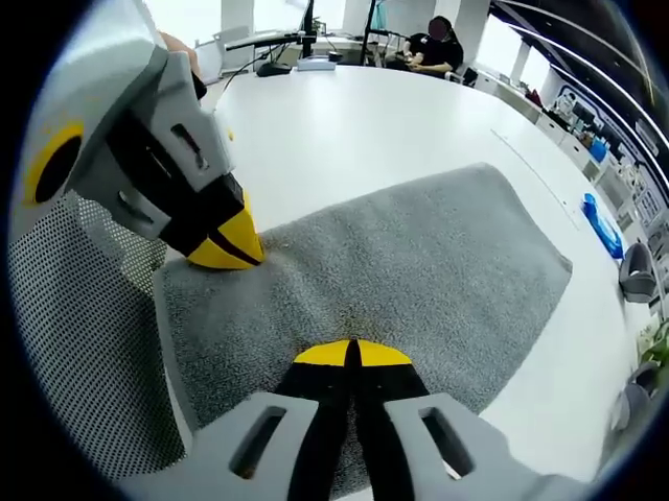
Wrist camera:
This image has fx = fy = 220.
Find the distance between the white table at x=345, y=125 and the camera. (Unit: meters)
0.268 meters

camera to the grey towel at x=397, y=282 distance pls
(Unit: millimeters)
139 millimeters

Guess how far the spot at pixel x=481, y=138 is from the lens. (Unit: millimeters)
324 millimeters

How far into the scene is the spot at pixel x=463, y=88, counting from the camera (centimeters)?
64.4 centimeters

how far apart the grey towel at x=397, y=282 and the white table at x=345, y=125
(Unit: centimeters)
22.7 centimeters

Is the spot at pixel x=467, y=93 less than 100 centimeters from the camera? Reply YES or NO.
YES

